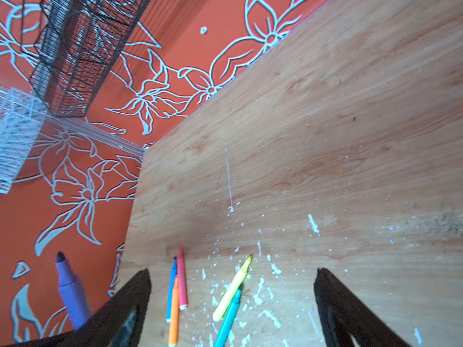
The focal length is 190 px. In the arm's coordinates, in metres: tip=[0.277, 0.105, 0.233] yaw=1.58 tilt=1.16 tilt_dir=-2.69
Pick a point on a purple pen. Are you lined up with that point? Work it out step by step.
Purple pen: at (70, 288)
Going straight down, the gripper lands at: (358, 280)
Offset right in the image ~ -0.161 m
Offset up in the image ~ -0.005 m
Image right, in the arm's axes = (cos(yaw), sin(yaw)) = (cos(1.58), sin(1.58)) = (-0.009, 1.000)
Image up, in the arm's axes = (-sin(yaw), cos(yaw)) = (-1.000, -0.009)
Move = offset right * image right + offset up * image up = -0.161 * (-0.009, 1.000) + (-0.005) * (-1.000, -0.009) = (0.006, -0.161) m
Goal = tip + move = (0.277, 0.105) + (0.006, -0.161) = (0.283, -0.056) m
Length of the move = sqrt(0.006**2 + (-0.161)**2) = 0.161 m
Lined up (within 0.02 m)? 0.161 >= 0.02, so no
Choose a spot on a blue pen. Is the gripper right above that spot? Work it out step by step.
Blue pen: at (174, 270)
Going straight down, the gripper lands at: (358, 280)
Offset right in the image ~ -0.386 m
Offset up in the image ~ 0.025 m
Image right, in the arm's axes = (cos(yaw), sin(yaw)) = (cos(1.58), sin(1.58)) = (-0.009, 1.000)
Image up, in the arm's axes = (-sin(yaw), cos(yaw)) = (-1.000, -0.009)
Move = offset right * image right + offset up * image up = -0.386 * (-0.009, 1.000) + 0.025 * (-1.000, -0.009) = (-0.022, -0.386) m
Goal = tip + move = (0.277, 0.105) + (-0.022, -0.386) = (0.255, -0.281) m
Length of the move = sqrt((-0.022)**2 + (-0.386)**2) = 0.387 m
Lined up (within 0.02 m)? 0.387 >= 0.02, so no
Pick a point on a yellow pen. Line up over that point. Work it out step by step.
Yellow pen: at (219, 312)
Going straight down, the gripper lands at: (358, 280)
Offset right in the image ~ -0.227 m
Offset up in the image ~ -0.044 m
Image right, in the arm's axes = (cos(yaw), sin(yaw)) = (cos(1.58), sin(1.58)) = (-0.009, 1.000)
Image up, in the arm's axes = (-sin(yaw), cos(yaw)) = (-1.000, -0.009)
Move = offset right * image right + offset up * image up = -0.227 * (-0.009, 1.000) + (-0.044) * (-1.000, -0.009) = (0.046, -0.227) m
Goal = tip + move = (0.277, 0.105) + (0.046, -0.227) = (0.323, -0.122) m
Length of the move = sqrt(0.046**2 + (-0.227)**2) = 0.232 m
Lined up already (within 0.02 m)? 0.232 >= 0.02, so no
